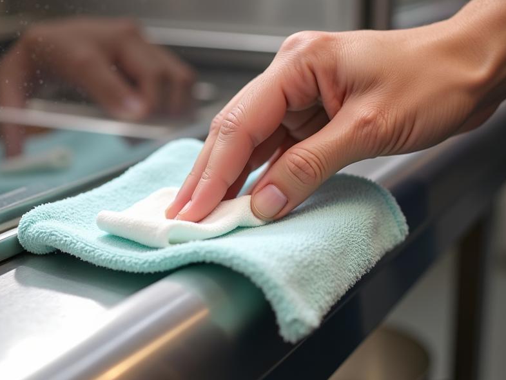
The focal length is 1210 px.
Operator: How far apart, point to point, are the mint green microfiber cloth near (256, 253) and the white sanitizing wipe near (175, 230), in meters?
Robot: 0.053 m
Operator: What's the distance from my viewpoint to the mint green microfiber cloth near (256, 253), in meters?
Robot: 0.554 m
